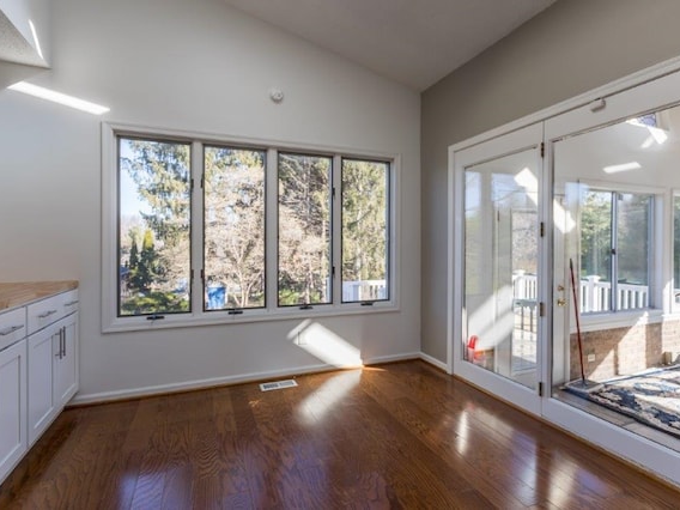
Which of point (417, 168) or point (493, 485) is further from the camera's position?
point (417, 168)

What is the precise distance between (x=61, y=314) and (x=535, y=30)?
4137mm

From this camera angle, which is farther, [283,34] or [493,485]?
[283,34]

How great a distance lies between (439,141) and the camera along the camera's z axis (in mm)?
3801

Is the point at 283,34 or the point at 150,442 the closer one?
the point at 150,442

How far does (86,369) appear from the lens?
2919mm

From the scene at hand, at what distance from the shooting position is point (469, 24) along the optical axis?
9.63 ft

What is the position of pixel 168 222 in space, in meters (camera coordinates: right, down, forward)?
(-1.56, -0.30, 3.22)

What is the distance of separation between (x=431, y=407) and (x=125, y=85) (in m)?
3.70

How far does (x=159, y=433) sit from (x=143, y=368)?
0.79 meters

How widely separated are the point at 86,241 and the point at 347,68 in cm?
298

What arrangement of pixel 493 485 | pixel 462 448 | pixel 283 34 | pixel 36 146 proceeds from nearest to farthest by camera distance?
pixel 493 485 < pixel 462 448 < pixel 36 146 < pixel 283 34

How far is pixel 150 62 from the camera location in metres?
3.07

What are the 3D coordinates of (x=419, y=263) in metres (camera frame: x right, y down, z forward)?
(0.93, 0.11, 4.16)

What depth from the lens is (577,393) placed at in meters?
2.67

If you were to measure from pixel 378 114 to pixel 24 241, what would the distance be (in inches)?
134

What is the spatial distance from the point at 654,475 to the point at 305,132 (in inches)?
143

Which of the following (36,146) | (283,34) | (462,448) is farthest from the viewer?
(283,34)

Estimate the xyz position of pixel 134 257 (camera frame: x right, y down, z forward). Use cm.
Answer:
(-181, 3, 312)

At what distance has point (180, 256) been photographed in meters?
3.26

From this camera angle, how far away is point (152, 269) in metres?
3.19

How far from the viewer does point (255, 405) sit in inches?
116

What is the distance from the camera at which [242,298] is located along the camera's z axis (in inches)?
137
